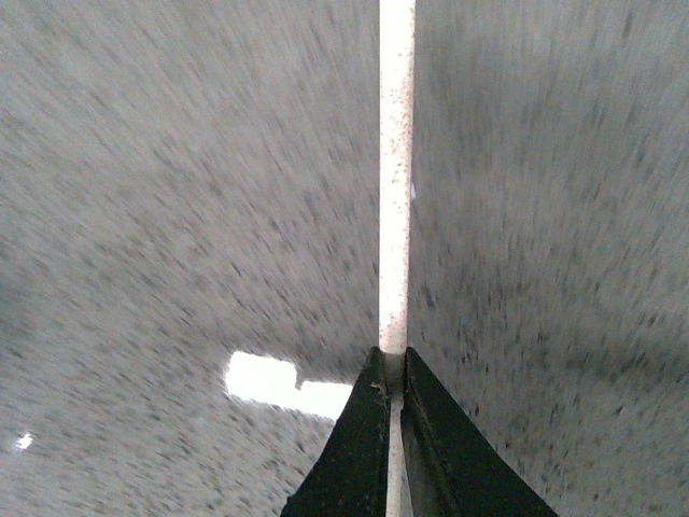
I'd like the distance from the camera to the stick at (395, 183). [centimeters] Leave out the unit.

8.3

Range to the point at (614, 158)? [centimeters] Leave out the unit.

14.5

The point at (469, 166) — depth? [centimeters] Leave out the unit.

15.3

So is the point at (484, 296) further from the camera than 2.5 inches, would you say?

Yes

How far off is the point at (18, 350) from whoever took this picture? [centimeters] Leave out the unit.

18.3

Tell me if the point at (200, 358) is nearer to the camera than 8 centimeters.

No

